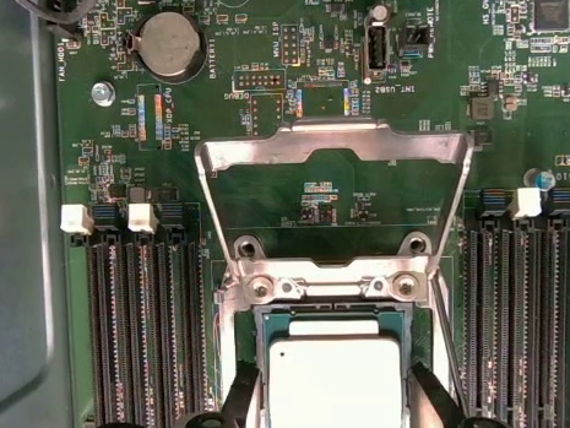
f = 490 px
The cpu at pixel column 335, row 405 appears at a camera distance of 156 millimeters.
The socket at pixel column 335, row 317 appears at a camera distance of 157 millimeters.
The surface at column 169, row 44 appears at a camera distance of 157 millimeters.
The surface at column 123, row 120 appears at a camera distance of 166 millimeters.
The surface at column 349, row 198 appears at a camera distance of 161 millimeters.
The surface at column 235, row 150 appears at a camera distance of 109 millimeters.
